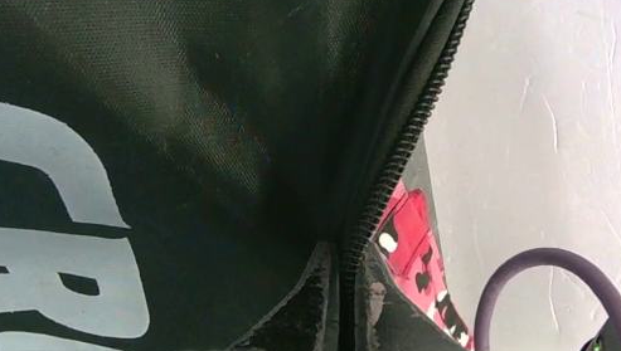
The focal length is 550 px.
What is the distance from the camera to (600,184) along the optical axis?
0.657m

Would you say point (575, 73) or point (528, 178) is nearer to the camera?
point (575, 73)

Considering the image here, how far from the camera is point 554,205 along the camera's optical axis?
69.4 cm

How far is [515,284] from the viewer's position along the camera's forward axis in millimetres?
746

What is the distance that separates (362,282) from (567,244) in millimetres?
676

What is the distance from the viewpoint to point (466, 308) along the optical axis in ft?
2.603

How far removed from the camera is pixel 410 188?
0.692 m

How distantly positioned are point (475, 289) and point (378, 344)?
0.752m

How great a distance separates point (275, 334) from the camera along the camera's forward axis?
0.279ft

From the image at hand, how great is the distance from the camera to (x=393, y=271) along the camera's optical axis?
56.0cm

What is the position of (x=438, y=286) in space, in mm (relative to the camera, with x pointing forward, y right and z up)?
(643, 155, -133)

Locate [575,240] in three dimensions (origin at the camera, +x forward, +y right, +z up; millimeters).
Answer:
(687, 349, -86)

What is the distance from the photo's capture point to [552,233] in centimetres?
70.2

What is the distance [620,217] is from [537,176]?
0.370 feet

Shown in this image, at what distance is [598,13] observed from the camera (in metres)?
0.623

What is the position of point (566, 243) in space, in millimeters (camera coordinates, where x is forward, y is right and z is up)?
(695, 340, -90)

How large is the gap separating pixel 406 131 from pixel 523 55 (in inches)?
24.76

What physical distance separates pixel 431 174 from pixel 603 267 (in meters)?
0.260

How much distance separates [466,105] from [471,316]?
0.316 meters
